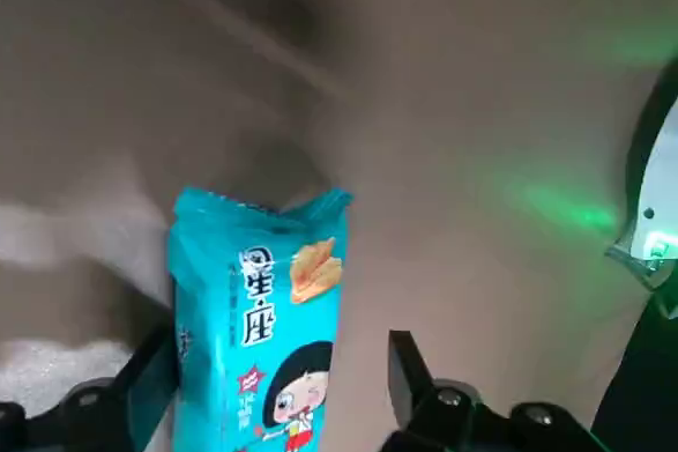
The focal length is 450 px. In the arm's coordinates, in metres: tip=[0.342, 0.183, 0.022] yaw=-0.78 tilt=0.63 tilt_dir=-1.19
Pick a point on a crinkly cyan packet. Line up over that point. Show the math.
Crinkly cyan packet: at (259, 323)
Where the gripper would land: (285, 341)
Error right in the image ~ -0.015 m
Error up in the image ~ 0.022 m
Image right, in the arm's axes = (cos(yaw), sin(yaw)) = (cos(-0.78), sin(-0.78)) = (0.711, -0.703)
Image up, in the arm's axes = (-sin(yaw), cos(yaw)) = (0.703, 0.711)
Move = error right * image right + error up * image up = -0.015 * (0.711, -0.703) + 0.022 * (0.703, 0.711) = (0.005, 0.026) m
New position = tip + move = (0.342, 0.183) + (0.005, 0.026) = (0.347, 0.209) m
Distance to move = sqrt(0.005**2 + 0.026**2) = 0.026 m
Lined up before the move (within 0.02 m)? 0.026 >= 0.02, so no
